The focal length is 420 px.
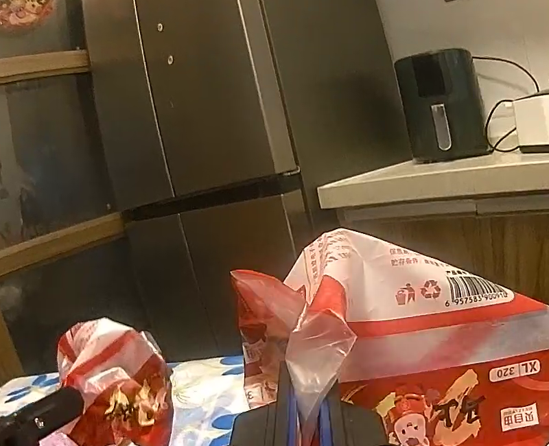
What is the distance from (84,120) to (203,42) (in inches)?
27.16

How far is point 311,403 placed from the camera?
0.110 metres

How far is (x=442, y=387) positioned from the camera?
0.415 ft

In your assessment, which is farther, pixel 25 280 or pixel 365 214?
pixel 25 280

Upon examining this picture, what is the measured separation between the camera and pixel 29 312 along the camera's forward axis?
1.151 meters

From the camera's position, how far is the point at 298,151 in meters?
0.924

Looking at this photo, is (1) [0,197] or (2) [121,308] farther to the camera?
(2) [121,308]

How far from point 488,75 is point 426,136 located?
0.348m

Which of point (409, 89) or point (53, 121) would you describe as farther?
point (53, 121)

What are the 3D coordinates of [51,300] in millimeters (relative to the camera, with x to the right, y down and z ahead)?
(-720, 227, 1218)

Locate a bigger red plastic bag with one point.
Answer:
(445, 372)

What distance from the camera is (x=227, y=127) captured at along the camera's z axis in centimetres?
92.6

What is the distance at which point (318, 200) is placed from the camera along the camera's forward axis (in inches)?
37.73

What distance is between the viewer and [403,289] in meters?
0.138

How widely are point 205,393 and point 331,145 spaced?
0.725 m

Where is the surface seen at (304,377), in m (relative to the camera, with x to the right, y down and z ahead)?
(0.008, 0.043, 0.115)

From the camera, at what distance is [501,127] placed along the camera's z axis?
3.515 ft

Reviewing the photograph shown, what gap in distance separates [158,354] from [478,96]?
44.11 inches
